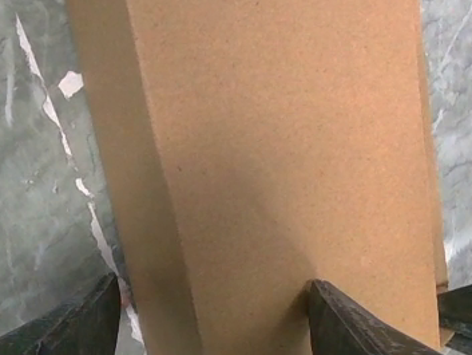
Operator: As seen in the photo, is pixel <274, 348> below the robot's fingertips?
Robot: Yes.
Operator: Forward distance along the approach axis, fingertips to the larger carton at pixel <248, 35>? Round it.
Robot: Around 4 centimetres to go.
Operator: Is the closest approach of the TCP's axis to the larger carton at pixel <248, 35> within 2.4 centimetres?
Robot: no
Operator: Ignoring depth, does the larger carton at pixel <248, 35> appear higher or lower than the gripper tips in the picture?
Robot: In the picture, the larger carton at pixel <248, 35> appears higher than the gripper tips.
